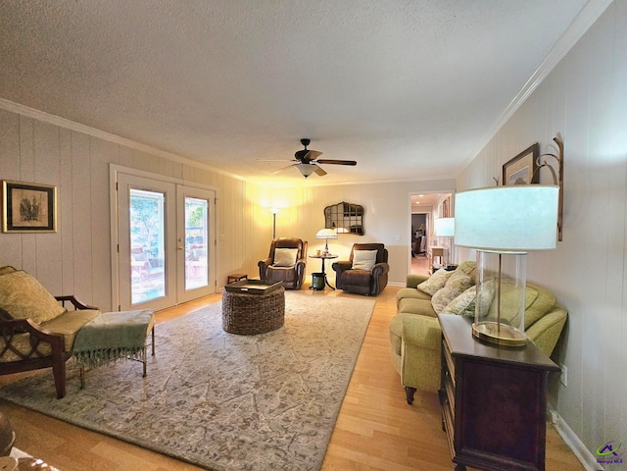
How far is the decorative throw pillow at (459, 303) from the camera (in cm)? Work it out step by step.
Opposite edges: (442, 310), (474, 310)
Physical span: about 22.8 cm
Span in the image = 474 - 442 = 32 px
Focal length: about 270 px
Depth = focal length * physical span / span in the image = 270 * 22.8 / 32 = 192.4 cm
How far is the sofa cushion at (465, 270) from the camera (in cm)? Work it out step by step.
Opposite edges: (455, 271), (476, 271)
Physical span: about 22.6 cm
Span in the image = 476 - 455 = 21 px
Depth = focal length * physical span / span in the image = 270 * 22.6 / 21 = 290.6 cm
